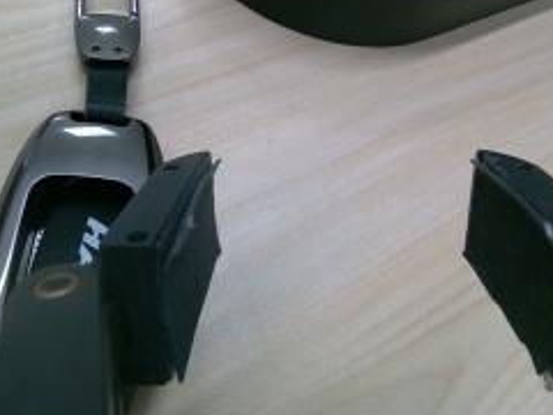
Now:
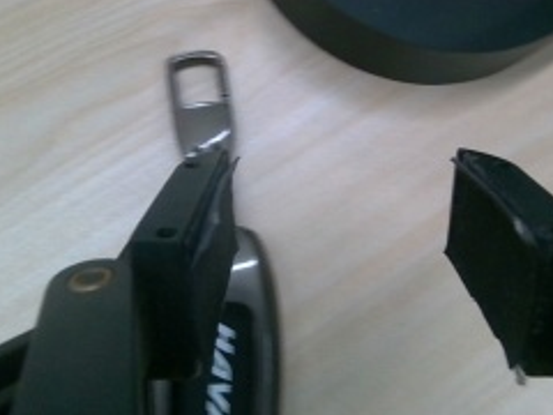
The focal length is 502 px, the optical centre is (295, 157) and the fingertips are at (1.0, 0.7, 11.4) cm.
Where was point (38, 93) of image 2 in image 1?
out of view
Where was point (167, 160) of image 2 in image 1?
[63, 66]
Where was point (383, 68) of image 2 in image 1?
[302, 20]
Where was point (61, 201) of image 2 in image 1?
out of view
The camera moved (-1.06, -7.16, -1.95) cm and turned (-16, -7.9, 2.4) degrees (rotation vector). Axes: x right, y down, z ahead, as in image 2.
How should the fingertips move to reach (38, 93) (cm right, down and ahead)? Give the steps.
Match in image 1: out of view, so can't triangulate
Depth ≈ 17.4 cm
Right of the camera = (x - centre x) · depth / focal length = (38 - 295) · 17.4 / 502 = -8.9 cm
Down from the camera = (y - centre y) · depth / focal length = (93 - 157) · 17.4 / 502 = -2.2 cm
From the fingertips = (right, down, depth) - fingertips = (-8.9, -2.2, 17.4) - (1.0, 0.7, 11.4) = (-9.9, -2.9, 6.0) cm
Between the fingers? no
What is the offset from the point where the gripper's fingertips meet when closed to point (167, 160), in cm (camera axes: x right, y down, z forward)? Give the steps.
Match in image 1: (63, 66)
Lens distortion: small
Without the rotation = (63, 66) rotated by (16, 7.9, -2.4) degrees = (119, -72)
Shift in y = -72 - 160 = -232 px
Pixels from centre = -72 - 157 = -229 px
Depth = (focal length · move down - pixels from centre · move ahead) / shift = (502 · (-7.16) - (-229) · (-1.95)) / (-232) = (-3594.32 - 446.55) / (-232) = -4040.87 / (-232) = 17.4 cm
Right of the camera = (x - centre x) · depth / focal length = (167 - 295) · 17.4 / 502 = -4.4 cm
Down from the camera = (y - centre y) · depth / focal length = (160 - 157) · 17.4 / 502 = 0.1 cm
From the fingertips = (right, down, depth) - fingertips = (-4.4, 0.1, 17.4) - (1.0, 0.7, 11.4) = (-5.4, -0.6, 6.0) cm
Between the fingers? no
